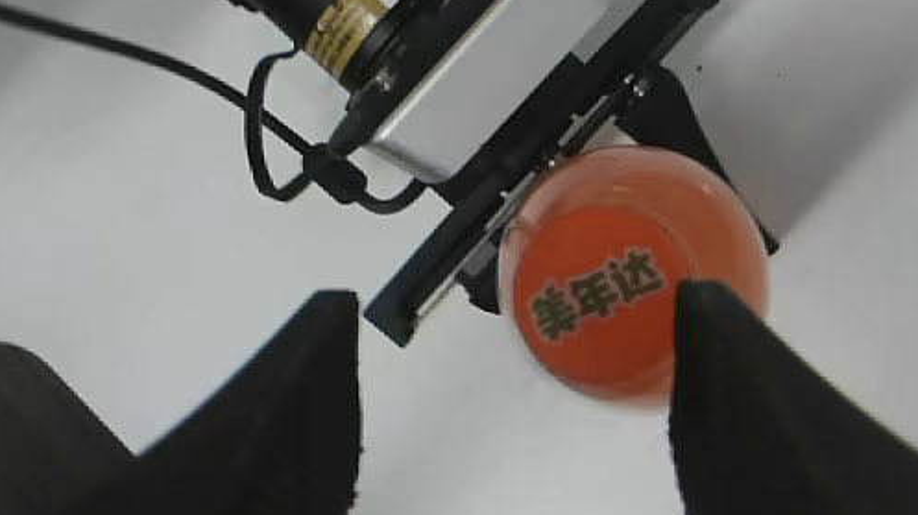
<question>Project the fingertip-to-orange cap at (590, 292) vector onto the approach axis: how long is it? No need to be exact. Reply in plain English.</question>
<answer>Roughly 2 in.</answer>
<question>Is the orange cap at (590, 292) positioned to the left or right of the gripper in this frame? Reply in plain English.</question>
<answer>Right for the orange cap at (590, 292).</answer>
